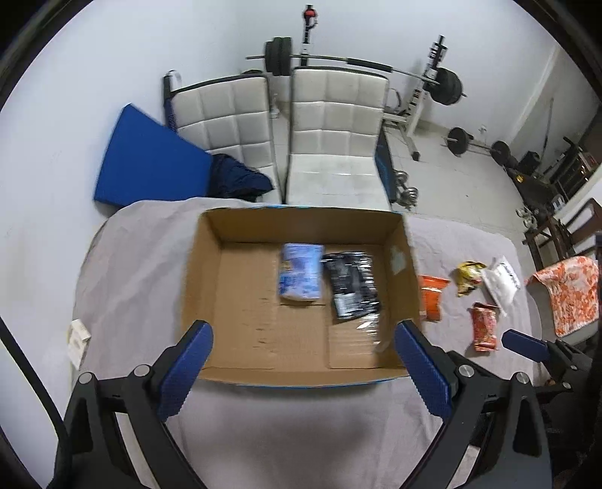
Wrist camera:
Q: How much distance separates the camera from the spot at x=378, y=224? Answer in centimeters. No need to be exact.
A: ~38 cm
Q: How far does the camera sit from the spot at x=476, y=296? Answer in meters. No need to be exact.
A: ~0.41 m
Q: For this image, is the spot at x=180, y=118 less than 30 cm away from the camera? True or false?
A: false
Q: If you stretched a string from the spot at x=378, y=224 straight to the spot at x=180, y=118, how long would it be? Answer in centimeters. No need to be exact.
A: ~81 cm
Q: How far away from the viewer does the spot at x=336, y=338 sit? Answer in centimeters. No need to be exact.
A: ~37 cm
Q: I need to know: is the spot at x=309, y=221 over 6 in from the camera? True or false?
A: true
